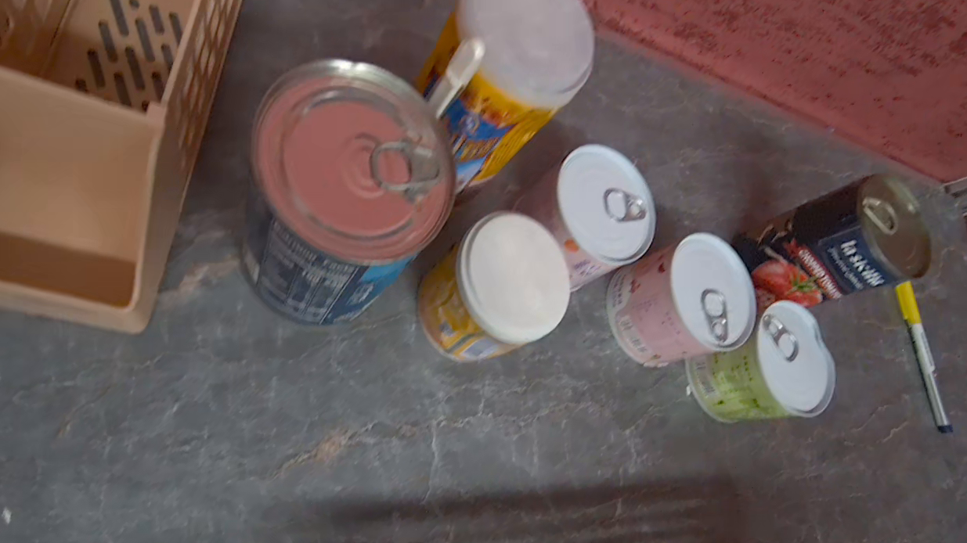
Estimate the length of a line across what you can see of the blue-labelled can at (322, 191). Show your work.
Physical size ≈ 8.2 cm
Edge pixels: (251, 185), (451, 204)
Apparent size = √((451 - 251)² + (204 - 185)²) = 201 px
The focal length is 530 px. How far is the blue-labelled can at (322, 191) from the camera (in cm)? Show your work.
Distance from the camera = focal length × physical size / apparent size = 530 × 8.2 / 201 = 21.6 cm
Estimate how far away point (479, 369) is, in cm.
33.9
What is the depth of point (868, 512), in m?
0.444
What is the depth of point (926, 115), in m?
0.574
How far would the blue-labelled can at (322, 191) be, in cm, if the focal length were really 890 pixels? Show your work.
Distance from the camera = focal length × physical size / apparent size = 890 × 8.2 / 201 = 36.3 cm
